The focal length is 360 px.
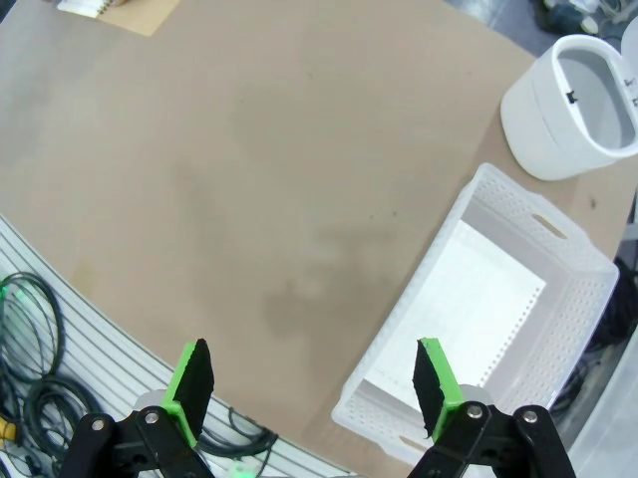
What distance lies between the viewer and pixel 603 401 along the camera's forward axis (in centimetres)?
112.0

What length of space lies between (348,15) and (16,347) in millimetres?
889

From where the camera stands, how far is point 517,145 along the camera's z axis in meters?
0.37

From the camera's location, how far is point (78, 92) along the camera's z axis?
41.9cm

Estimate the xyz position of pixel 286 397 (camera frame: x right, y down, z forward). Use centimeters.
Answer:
(-3.9, 17.4, 39.7)

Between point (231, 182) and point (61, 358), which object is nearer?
point (231, 182)

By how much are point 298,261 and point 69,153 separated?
0.36 m

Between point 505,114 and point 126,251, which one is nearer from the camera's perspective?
point 505,114

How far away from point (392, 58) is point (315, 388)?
1.333 feet

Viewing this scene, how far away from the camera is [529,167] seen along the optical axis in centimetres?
37.4

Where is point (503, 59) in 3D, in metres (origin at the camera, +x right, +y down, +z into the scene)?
(0.245, -0.251, 0.394)

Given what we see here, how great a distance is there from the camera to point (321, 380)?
1.297 ft

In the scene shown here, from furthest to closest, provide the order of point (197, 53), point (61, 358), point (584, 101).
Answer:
1. point (61, 358)
2. point (197, 53)
3. point (584, 101)

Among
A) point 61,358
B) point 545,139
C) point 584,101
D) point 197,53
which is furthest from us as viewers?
point 61,358

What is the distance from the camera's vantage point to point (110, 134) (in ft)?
1.36

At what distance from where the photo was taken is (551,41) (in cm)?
128.5

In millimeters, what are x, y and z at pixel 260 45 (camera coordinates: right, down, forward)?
(-75, -257, 407)

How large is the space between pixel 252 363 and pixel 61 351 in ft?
1.50

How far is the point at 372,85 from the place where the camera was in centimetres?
40.0

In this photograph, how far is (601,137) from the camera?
1.098ft

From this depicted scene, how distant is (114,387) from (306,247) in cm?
46.9

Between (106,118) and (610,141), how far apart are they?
648 mm

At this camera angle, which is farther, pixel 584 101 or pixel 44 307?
pixel 44 307
